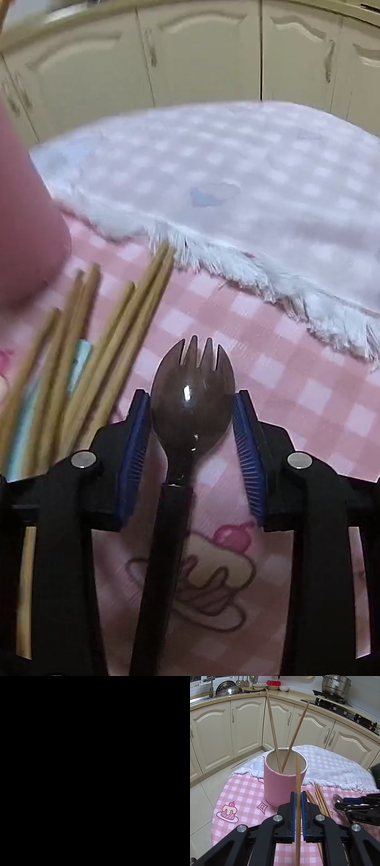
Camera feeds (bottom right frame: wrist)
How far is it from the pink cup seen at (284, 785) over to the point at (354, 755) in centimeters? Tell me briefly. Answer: My estimate is 80.4 cm.
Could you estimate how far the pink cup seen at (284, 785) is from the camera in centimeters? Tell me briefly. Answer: I'd say 19.9 cm.
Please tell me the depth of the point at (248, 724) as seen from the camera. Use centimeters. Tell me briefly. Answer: Around 115.7 cm.
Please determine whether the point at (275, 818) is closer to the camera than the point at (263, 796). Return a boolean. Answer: true
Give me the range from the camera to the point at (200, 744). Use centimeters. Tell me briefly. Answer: Around 83.7 cm.
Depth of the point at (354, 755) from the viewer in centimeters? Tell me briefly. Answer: Somewhere near 78.1 cm.
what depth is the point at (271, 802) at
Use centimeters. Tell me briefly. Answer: The point at (271, 802) sits about 24.9 cm away.
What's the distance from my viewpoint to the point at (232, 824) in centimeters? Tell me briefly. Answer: The point at (232, 824) sits about 20.7 cm away.
